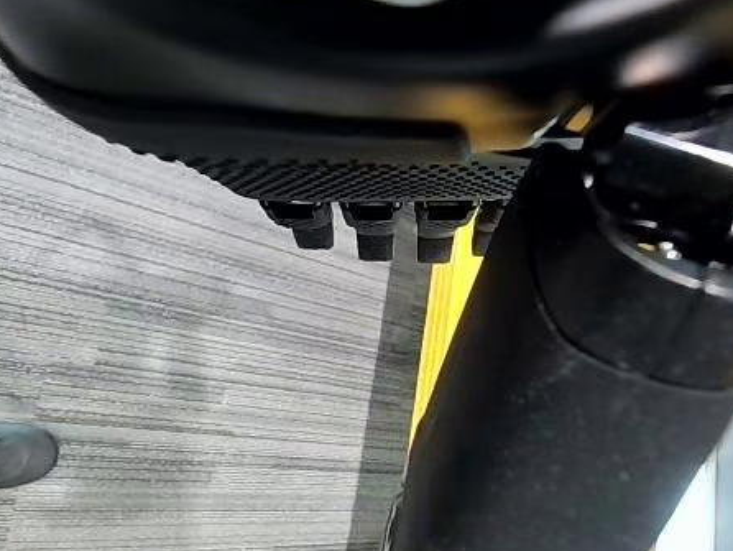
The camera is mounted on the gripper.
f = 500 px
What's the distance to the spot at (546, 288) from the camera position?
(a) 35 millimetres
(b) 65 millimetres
b

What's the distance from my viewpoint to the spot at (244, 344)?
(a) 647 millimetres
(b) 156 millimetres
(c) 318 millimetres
a

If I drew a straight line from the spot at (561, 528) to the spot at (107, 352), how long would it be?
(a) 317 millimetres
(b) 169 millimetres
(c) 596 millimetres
c

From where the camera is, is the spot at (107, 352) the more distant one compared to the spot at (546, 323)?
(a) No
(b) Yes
b

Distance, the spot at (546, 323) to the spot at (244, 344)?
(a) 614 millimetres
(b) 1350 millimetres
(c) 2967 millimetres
a

